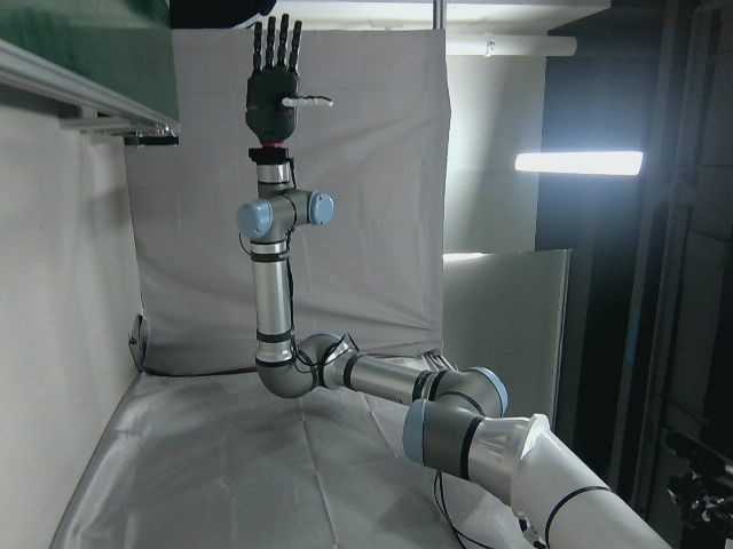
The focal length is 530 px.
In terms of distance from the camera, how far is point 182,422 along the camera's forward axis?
46.71 inches

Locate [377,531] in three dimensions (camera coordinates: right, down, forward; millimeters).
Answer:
(15, 420, 861)

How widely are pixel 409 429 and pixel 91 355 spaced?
69.4cm

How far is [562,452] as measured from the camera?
30.06 inches

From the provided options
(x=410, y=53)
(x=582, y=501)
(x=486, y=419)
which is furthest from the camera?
(x=410, y=53)

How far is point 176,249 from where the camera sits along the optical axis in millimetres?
1554

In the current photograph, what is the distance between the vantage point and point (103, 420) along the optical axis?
1160 millimetres

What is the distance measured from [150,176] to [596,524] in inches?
54.13

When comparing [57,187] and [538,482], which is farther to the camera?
[57,187]

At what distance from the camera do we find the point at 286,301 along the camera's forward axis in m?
1.119

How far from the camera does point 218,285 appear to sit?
1.595 m

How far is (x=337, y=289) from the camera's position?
1.655 metres

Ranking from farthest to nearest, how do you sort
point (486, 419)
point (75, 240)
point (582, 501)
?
point (75, 240) > point (486, 419) > point (582, 501)

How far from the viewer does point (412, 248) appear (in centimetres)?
168.6

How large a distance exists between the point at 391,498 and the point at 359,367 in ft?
1.009

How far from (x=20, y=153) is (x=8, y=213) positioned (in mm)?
108

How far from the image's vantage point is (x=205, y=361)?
155.3 cm

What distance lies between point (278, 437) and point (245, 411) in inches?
5.74

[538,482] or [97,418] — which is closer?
[538,482]

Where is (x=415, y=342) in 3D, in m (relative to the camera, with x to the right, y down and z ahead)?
(0.151, 0.221, 1.706)

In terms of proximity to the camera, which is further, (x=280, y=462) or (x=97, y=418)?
(x=97, y=418)

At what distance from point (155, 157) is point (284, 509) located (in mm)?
1049

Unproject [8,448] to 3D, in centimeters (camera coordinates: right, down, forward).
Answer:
(-51.4, 25.0, 75.1)
